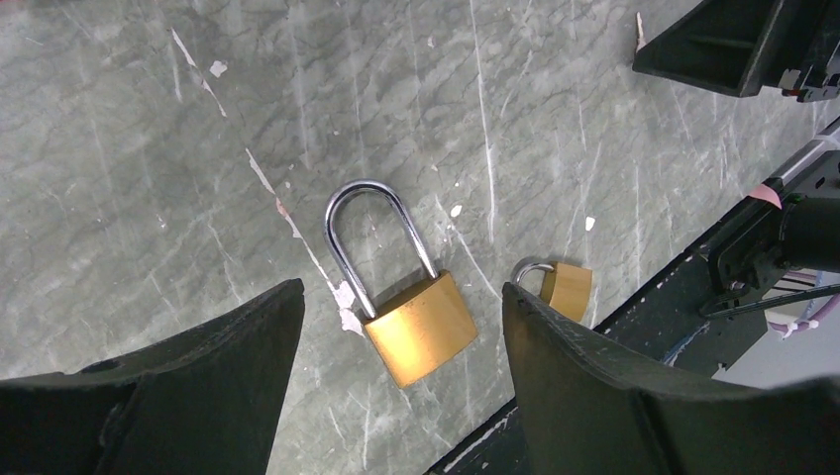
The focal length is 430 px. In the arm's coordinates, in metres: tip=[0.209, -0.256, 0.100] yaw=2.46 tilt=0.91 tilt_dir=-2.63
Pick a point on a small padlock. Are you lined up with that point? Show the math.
Small padlock: pixel (567, 289)
Going straight down, the gripper lands at: (342, 264)
Gap right in the picture: about 0.148 m
Gap up in the picture: about -0.022 m
Picture right, in the arm's axes = (cos(yaw), sin(yaw)) = (cos(2.46), sin(2.46)) = (-0.777, 0.630)
Picture up, in the arm's axes = (-sin(yaw), cos(yaw)) = (-0.630, -0.777)
Move = gap right * picture right + gap up * picture up = 0.148 * (-0.777, 0.630) + (-0.022) * (-0.630, -0.777) = (-0.101, 0.110) m
Target = tip + move = (0.209, -0.256) + (-0.101, 0.110) = (0.108, -0.146) m
Length of the move = sqrt((-0.101)^2 + 0.110^2) = 0.149 m
Lined up (within 0.02 m)? 0.149 >= 0.02, so no
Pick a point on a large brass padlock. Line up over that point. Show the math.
Large brass padlock: pixel (420, 328)
Going straight down, the gripper lands at: (342, 264)
Gap right in the picture: about 0.041 m
Gap up in the picture: about -0.036 m
Picture right, in the arm's axes = (cos(yaw), sin(yaw)) = (cos(2.46), sin(2.46)) = (-0.777, 0.630)
Picture up, in the arm's axes = (-sin(yaw), cos(yaw)) = (-0.630, -0.777)
Move = gap right * picture right + gap up * picture up = 0.041 * (-0.777, 0.630) + (-0.036) * (-0.630, -0.777) = (-0.009, 0.054) m
Target = tip + move = (0.209, -0.256) + (-0.009, 0.054) = (0.200, -0.202) m
Length of the move = sqrt((-0.009)^2 + 0.054^2) = 0.055 m
Already lined up (within 0.02 m)? 0.055 >= 0.02, so no
